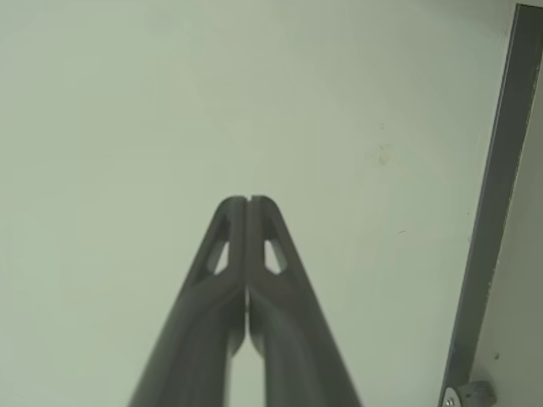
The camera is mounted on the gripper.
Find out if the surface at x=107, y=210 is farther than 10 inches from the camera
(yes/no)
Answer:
Yes
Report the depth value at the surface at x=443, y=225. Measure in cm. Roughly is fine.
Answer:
78 centimeters
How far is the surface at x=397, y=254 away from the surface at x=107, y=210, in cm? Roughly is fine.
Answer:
44 centimeters
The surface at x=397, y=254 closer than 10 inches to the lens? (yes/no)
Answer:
No
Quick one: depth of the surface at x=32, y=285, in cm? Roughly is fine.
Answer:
67 centimeters
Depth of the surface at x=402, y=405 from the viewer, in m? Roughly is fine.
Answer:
0.97 meters
